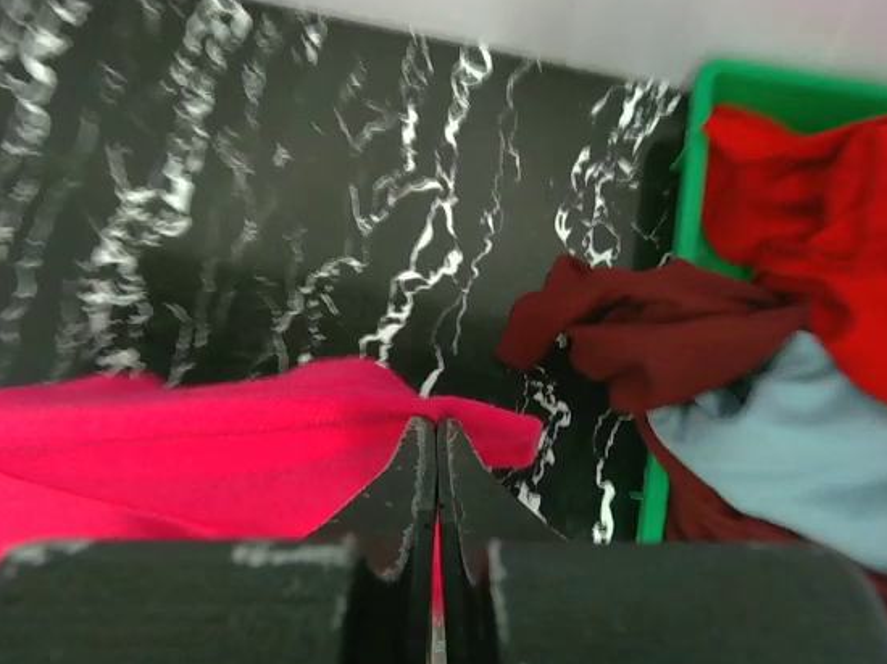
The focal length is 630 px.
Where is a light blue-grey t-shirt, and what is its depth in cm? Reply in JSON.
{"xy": [808, 455], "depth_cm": 32.7}
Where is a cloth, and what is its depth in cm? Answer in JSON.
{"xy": [836, 215], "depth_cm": 39.5}
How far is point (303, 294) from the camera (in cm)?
47.3
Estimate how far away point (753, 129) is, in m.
0.432
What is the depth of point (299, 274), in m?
0.476
